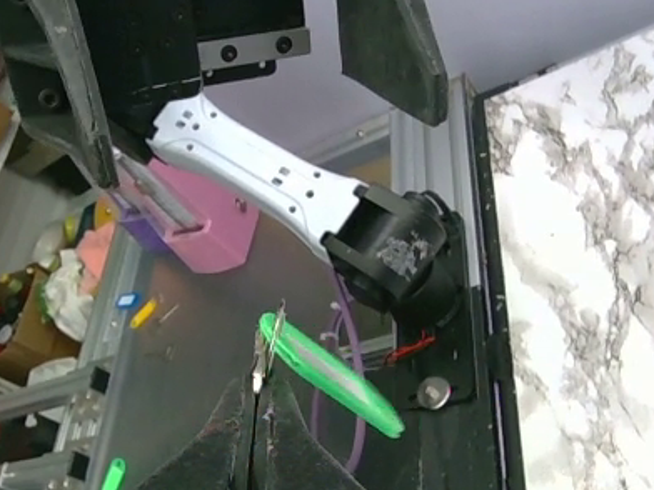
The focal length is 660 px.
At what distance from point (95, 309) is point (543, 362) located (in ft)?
2.199

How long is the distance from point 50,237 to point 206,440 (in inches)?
107.48

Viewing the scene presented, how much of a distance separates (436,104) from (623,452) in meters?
0.379

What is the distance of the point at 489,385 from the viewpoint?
537 millimetres

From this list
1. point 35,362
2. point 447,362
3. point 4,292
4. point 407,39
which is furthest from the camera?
point 4,292

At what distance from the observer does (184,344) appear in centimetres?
79.4

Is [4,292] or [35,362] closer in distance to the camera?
[35,362]

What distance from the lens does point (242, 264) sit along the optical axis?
813 millimetres

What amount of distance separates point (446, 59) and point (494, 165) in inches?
6.08

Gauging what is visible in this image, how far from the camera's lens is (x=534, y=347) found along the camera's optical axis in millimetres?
534

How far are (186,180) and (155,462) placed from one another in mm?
325

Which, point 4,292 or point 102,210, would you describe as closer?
point 4,292

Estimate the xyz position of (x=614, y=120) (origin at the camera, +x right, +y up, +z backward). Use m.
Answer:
(0.259, 0.111, -0.615)

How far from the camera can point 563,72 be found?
68.6 centimetres

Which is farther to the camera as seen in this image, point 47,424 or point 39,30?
point 47,424

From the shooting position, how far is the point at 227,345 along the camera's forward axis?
29.33 inches

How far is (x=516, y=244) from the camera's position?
60.1cm

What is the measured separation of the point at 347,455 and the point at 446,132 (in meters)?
0.366

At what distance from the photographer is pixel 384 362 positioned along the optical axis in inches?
23.80

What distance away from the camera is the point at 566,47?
0.728m

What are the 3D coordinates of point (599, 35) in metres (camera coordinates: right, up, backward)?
(0.282, 0.215, -0.712)

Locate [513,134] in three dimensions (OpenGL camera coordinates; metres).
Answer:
(0.185, 0.109, -0.677)

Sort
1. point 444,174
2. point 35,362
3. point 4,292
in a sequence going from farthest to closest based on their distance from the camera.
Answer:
point 4,292 → point 35,362 → point 444,174
